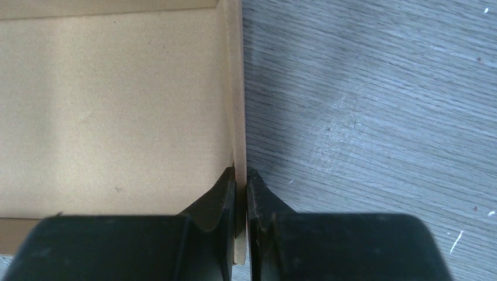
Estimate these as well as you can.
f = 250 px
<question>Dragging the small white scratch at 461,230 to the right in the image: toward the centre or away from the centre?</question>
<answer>away from the centre</answer>
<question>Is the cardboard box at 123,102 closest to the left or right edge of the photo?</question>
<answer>left</answer>
